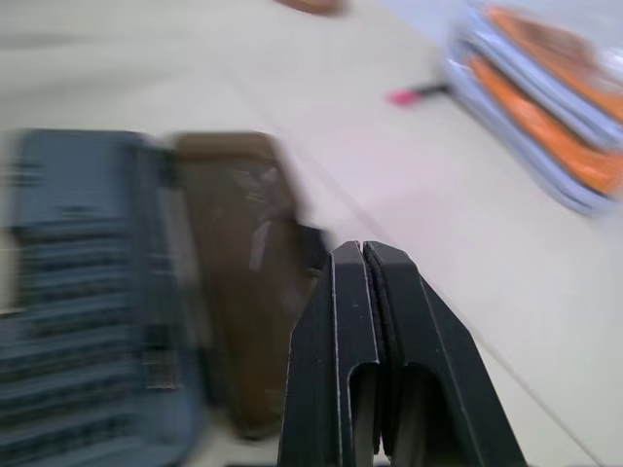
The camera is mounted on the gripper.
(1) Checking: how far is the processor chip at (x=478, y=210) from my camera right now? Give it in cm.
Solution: I don't see the processor chip anywhere in the frame.
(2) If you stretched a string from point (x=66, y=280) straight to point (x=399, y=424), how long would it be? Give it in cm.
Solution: roughly 18.1cm
